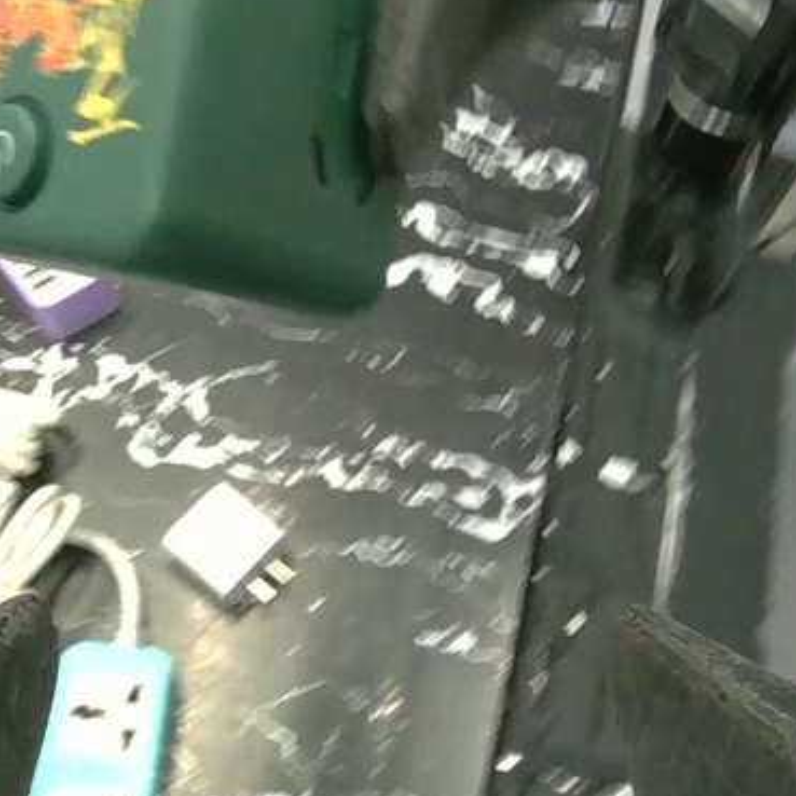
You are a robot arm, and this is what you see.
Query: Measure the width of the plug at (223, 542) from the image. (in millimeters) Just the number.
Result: 60
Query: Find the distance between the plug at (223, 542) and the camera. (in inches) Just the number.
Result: 17.5
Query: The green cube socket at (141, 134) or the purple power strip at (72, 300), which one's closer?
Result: green cube socket
